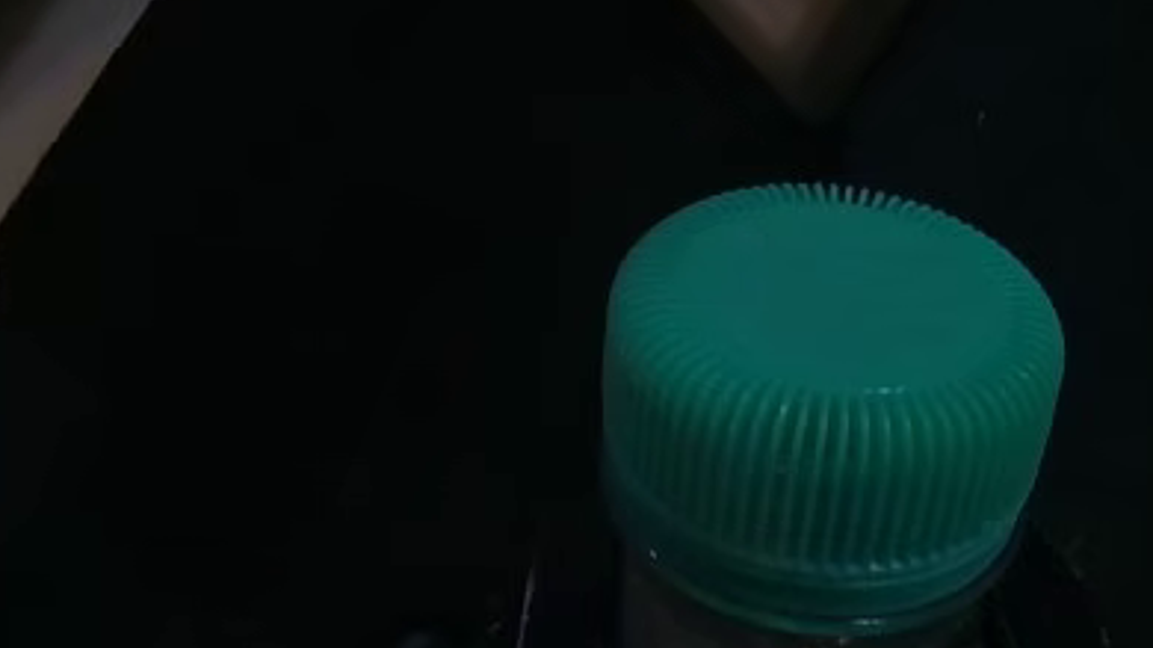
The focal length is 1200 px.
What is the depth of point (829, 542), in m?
0.067
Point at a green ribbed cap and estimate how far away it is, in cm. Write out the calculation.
Position in the image: (835, 359)
Opposite edges: (605, 379), (1044, 442)
Apparent size = sqrt((1044 - 605)^2 + (442 - 379)^2) = 443 px
Actual size ≈ 2.6 cm
Distance = focal length * actual size / apparent size = 1200 * 2.6 / 443 = 7.0 cm
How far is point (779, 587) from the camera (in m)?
0.070
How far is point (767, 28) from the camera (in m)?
0.706
